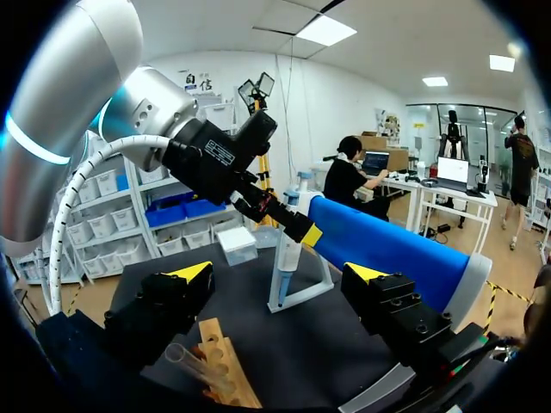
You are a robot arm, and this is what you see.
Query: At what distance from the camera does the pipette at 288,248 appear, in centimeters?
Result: 24.5 centimeters
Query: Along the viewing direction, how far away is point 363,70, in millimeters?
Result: 2719 millimeters
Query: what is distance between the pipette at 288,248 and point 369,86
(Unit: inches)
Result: 175.8 inches
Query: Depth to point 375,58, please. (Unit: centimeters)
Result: 211.9 centimeters
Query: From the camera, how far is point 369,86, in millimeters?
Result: 3165 millimeters
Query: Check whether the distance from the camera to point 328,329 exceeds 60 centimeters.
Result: no
